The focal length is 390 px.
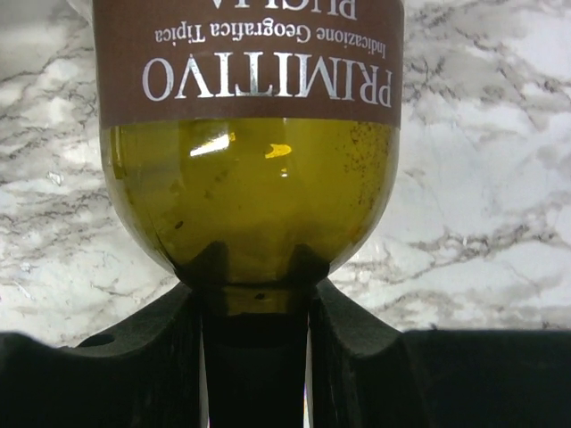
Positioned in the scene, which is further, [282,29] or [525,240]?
[525,240]

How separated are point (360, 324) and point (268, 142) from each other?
4.4 centimetres

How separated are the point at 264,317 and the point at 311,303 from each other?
1.4 centimetres

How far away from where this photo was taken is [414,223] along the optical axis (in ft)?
0.882

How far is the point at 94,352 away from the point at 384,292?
0.786ft

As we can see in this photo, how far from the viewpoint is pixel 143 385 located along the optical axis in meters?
0.061

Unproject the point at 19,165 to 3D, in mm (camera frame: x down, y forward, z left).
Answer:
(-33, 257, 182)

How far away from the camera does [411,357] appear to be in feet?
0.127

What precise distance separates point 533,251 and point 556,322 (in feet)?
0.188

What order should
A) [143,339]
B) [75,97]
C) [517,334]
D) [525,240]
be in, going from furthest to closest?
1. [525,240]
2. [75,97]
3. [143,339]
4. [517,334]

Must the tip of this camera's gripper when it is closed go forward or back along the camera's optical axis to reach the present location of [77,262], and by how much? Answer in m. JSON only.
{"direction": "forward", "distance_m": 0.119}

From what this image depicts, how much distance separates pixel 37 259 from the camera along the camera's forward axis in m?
0.267

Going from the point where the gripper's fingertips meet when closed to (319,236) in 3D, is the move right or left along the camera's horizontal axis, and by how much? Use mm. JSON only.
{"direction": "right", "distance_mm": 17}

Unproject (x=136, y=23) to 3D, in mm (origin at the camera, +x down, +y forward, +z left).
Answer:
(-41, 82, 32)

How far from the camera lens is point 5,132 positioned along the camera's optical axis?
0.833 ft

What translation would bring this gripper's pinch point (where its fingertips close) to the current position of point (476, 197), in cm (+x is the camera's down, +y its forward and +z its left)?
(-3.1, 11.8, -14.0)

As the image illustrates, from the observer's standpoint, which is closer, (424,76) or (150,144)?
(150,144)

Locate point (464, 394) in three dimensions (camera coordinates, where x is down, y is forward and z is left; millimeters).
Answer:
(15, 31, -14)

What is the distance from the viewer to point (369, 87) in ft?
0.296

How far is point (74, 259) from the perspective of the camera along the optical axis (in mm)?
268

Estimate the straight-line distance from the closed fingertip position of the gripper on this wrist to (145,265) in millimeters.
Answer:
151

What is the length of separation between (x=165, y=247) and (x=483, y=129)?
239 millimetres

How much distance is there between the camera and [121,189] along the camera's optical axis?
9.4cm

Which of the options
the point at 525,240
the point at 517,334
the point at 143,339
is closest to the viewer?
the point at 517,334

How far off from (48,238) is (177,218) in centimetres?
22.7

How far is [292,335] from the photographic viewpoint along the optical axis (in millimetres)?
112

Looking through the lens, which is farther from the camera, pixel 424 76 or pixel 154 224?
pixel 424 76
